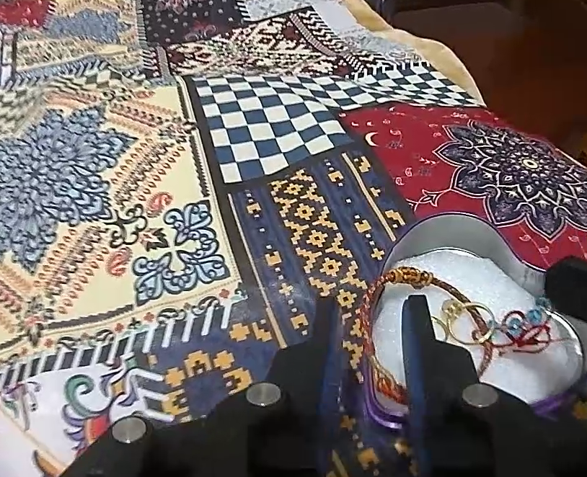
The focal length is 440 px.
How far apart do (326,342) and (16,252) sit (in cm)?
21.6

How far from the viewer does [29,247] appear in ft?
0.747

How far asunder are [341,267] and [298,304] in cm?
2.8

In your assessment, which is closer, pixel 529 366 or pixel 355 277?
pixel 529 366

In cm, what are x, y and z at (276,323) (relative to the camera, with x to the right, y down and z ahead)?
(-0.9, 4.0, 20.4)

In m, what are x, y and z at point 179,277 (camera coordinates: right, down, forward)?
(-0.058, 0.020, 0.220)

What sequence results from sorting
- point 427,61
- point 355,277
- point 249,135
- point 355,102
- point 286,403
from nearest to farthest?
point 286,403, point 355,277, point 249,135, point 355,102, point 427,61

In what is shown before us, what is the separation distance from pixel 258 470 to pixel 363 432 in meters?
0.111

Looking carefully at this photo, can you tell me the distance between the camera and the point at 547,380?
0.471 ft

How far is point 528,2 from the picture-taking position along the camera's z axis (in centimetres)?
162.2

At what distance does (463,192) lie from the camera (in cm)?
23.5

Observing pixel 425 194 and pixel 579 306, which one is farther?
pixel 425 194

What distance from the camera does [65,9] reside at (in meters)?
0.535

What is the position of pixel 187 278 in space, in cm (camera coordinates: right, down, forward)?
(-5.4, 2.1, 22.0)

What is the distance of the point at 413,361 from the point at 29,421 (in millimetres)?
183

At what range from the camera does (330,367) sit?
0.306 feet

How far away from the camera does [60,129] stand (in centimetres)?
27.5

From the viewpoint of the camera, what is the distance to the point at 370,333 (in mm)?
160

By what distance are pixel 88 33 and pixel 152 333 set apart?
49.0cm

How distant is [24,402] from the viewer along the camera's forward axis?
178 millimetres

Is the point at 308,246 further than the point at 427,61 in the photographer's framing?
No

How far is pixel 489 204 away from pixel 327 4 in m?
0.443

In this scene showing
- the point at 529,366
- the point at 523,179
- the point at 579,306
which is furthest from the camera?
the point at 523,179
